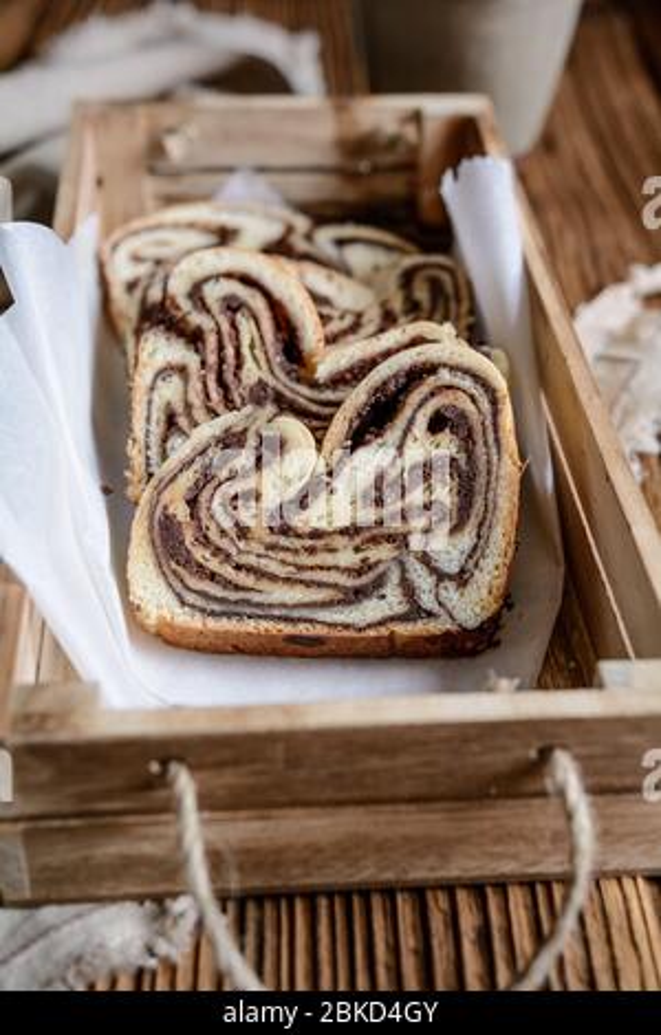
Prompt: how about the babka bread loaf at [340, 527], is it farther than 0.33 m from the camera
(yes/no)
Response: yes

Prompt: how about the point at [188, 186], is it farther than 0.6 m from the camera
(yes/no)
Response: yes

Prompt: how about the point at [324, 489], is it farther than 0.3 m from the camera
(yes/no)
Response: yes

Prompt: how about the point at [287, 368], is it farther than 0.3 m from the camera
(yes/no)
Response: yes

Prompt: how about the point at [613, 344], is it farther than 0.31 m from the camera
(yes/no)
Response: yes

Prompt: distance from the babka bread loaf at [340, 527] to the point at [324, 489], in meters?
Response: 0.013

